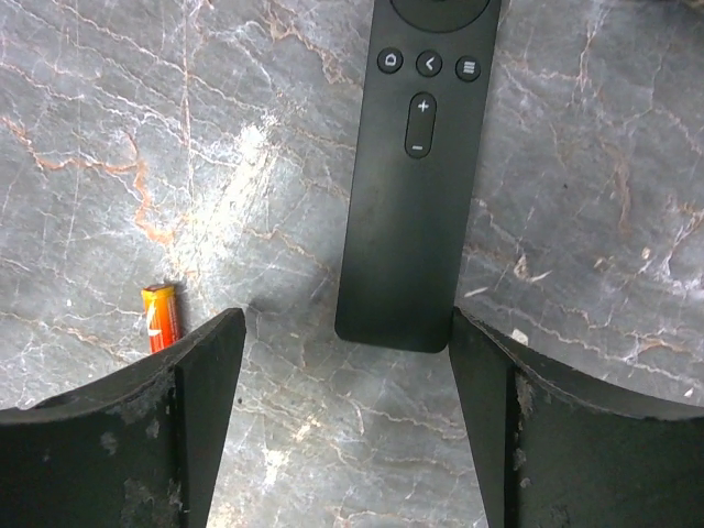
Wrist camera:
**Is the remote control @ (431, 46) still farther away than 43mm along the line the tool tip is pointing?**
Yes.

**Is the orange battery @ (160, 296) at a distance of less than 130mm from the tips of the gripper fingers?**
Yes.

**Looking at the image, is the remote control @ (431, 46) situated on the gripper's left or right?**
right

